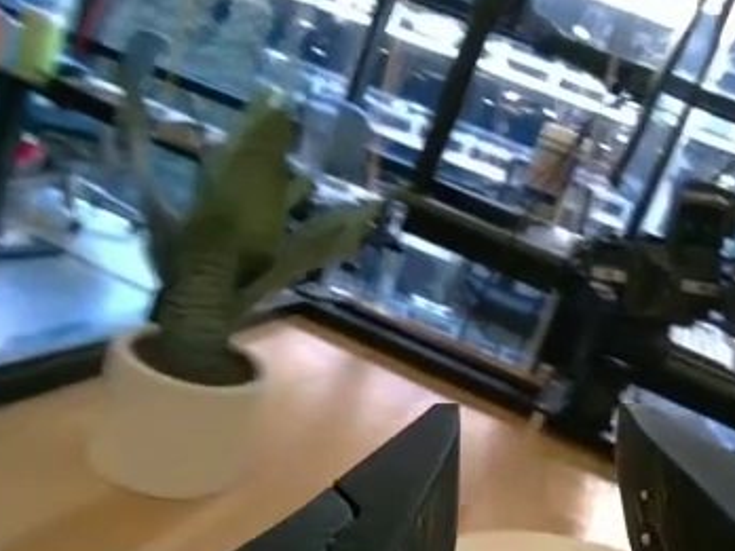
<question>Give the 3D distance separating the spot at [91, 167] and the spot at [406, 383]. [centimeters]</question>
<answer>approx 309.2 centimeters</answer>
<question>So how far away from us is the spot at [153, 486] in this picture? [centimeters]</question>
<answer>Roughly 41.3 centimeters from the viewpoint.</answer>
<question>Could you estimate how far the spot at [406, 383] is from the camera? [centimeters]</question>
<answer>The spot at [406, 383] sits about 73.6 centimeters away.</answer>
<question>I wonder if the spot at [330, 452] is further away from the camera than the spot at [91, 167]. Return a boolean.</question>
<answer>false</answer>
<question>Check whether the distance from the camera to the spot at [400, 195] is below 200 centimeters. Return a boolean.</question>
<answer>true</answer>
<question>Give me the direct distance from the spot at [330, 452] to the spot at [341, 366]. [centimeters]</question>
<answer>About 19.7 centimeters apart.</answer>
